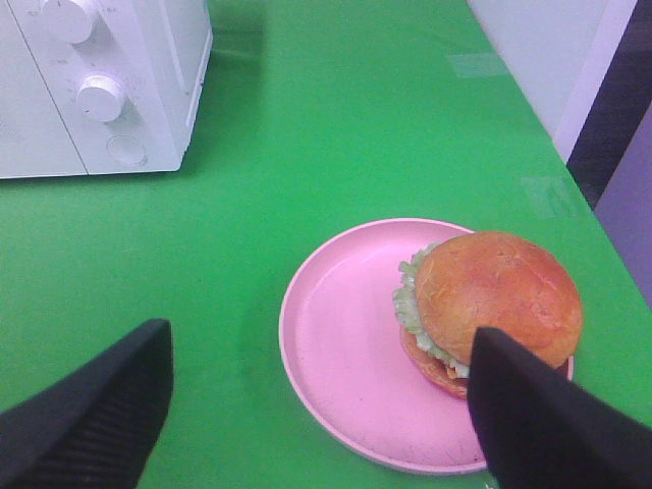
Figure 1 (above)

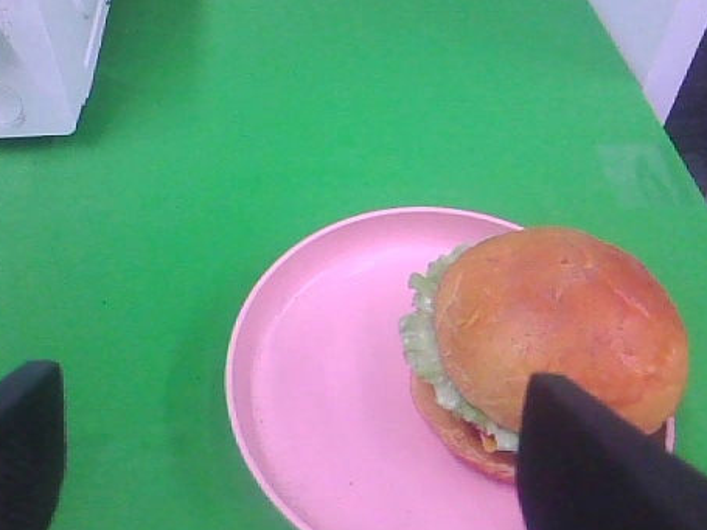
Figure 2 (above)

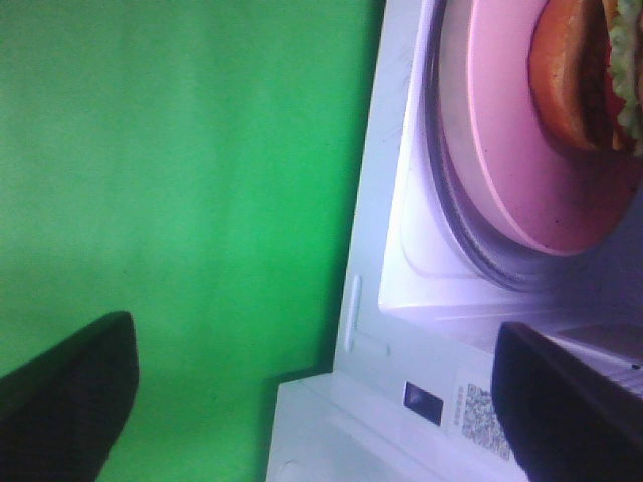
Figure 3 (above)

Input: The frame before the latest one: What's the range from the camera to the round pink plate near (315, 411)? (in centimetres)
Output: approximately 39.6 cm
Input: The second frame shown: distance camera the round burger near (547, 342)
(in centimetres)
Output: approximately 31.9 cm
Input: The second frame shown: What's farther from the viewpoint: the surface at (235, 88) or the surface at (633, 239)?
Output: the surface at (235, 88)
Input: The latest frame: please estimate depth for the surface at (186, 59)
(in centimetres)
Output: approximately 22.5 cm
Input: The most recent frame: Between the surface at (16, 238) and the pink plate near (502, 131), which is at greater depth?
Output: the pink plate near (502, 131)
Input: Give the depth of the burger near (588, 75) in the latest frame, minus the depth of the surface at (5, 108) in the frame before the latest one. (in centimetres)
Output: -18.2 cm
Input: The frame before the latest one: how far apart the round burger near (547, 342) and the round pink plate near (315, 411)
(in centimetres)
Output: approximately 13.0 cm
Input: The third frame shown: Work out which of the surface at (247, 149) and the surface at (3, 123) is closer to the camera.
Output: the surface at (3, 123)
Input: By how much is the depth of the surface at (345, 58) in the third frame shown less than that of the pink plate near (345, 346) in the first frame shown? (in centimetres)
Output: 11.8 cm
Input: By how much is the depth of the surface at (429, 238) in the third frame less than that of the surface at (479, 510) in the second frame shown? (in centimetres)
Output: 9.9 cm
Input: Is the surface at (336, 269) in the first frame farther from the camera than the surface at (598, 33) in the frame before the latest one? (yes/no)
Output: no
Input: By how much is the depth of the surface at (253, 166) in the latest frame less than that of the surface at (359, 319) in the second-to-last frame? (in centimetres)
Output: 18.1 cm
